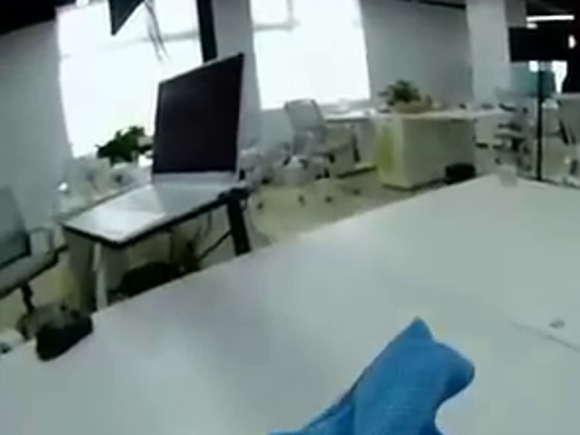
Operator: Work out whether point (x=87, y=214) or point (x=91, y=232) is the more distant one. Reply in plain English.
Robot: point (x=87, y=214)
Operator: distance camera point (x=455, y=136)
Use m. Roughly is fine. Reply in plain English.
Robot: The depth is 3.8 m.
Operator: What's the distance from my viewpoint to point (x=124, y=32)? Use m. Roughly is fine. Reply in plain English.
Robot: 4.0 m from the camera.
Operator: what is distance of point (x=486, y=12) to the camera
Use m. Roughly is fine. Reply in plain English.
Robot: Looks like 5.0 m.
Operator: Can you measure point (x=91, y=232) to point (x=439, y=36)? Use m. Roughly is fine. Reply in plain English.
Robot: ~6.4 m
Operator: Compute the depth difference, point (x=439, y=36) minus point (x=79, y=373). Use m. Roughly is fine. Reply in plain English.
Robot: Estimated 5.3 m.
